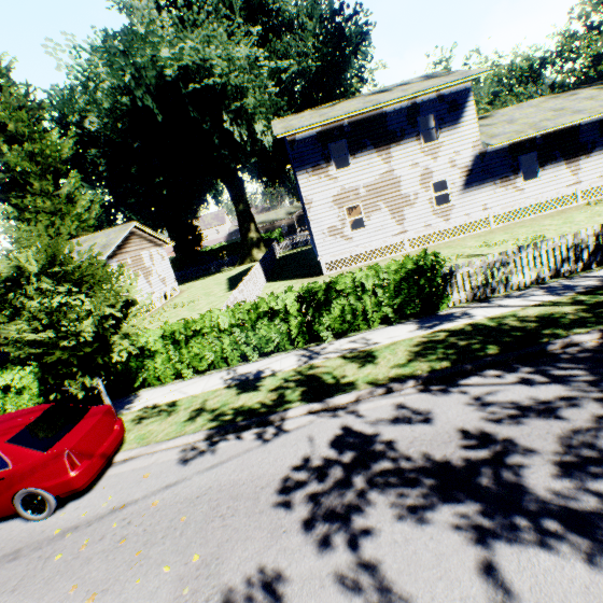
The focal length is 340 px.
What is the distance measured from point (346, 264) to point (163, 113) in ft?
69.5

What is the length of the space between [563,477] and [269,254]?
27.7 metres

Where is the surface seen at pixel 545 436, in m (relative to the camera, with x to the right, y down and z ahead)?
(3.50, 1.93, 5.06)

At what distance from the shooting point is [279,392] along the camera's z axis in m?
8.27

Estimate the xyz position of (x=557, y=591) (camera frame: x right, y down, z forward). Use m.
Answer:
(2.38, 2.69, 3.35)

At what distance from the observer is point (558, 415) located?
5.38 m

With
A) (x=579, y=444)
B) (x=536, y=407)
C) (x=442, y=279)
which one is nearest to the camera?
(x=579, y=444)

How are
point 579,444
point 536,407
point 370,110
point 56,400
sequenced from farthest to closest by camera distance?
point 370,110
point 56,400
point 536,407
point 579,444

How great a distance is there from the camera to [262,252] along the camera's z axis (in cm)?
3935

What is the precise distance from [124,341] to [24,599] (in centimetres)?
447

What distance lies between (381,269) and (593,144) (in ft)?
58.6

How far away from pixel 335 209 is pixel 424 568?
17.7 m

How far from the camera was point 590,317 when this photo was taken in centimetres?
760

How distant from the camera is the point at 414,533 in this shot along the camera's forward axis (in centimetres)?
425

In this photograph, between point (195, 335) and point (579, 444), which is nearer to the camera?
point (579, 444)

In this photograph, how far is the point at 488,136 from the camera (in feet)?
62.2

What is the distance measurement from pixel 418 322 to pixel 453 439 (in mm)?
4809

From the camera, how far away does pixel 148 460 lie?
24.0 feet

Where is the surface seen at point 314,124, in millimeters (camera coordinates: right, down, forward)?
(683, -9075, 17248)

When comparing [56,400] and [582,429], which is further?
[56,400]

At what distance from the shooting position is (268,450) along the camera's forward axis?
6.52 metres

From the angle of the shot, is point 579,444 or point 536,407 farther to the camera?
point 536,407

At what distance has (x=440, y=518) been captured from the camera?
434cm
